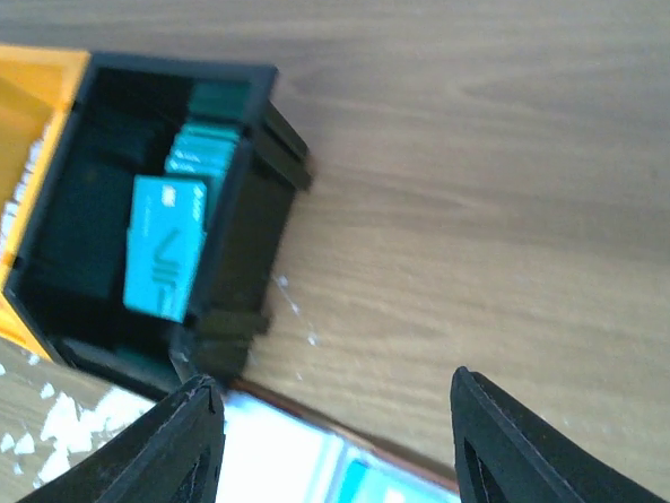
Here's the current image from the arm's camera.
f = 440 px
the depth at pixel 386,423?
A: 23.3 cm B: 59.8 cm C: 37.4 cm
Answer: A
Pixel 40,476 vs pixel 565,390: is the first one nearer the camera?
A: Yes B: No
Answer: B
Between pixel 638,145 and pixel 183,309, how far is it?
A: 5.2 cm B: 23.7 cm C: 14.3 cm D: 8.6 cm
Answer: B
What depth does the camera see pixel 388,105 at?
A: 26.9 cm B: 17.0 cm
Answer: A
